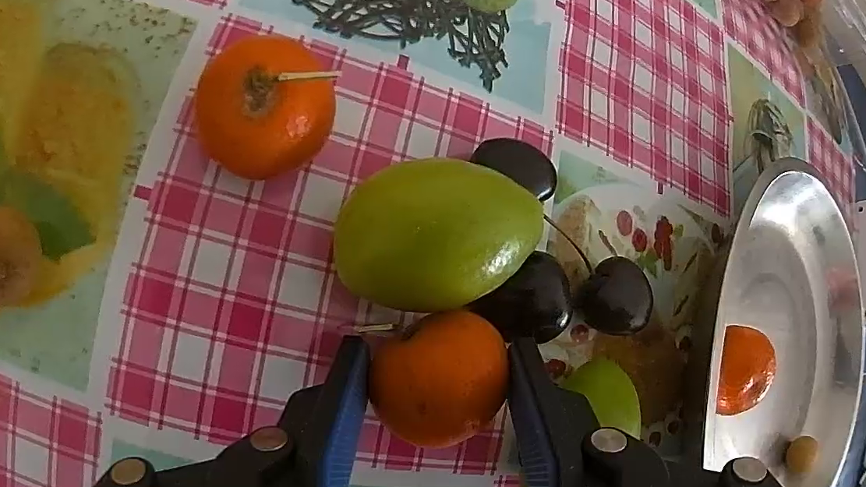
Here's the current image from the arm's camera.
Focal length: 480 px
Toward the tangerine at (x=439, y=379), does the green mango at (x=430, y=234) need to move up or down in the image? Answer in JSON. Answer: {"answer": "down"}
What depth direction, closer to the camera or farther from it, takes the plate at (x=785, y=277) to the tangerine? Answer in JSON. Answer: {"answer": "closer"}
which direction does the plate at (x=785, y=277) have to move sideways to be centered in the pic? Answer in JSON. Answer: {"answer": "left"}
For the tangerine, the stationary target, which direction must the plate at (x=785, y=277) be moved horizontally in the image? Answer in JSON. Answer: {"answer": "left"}
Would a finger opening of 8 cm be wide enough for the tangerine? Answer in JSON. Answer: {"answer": true}
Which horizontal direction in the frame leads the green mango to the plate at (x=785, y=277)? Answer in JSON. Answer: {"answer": "right"}
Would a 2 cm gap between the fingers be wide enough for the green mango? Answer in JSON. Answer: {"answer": false}
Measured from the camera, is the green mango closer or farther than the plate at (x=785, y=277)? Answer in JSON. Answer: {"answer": "closer"}
